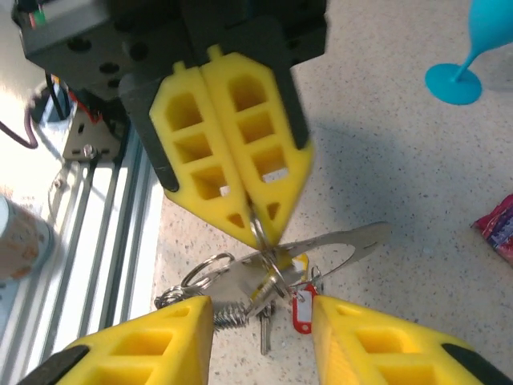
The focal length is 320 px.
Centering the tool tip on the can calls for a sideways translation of 21.9 centimetres to the left.
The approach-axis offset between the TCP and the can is 17.5 centimetres.
